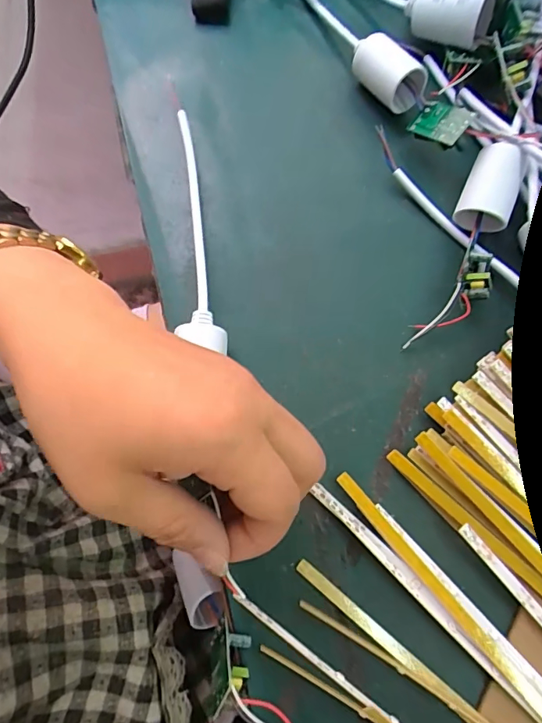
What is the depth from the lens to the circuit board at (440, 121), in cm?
26.8
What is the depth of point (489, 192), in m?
0.250
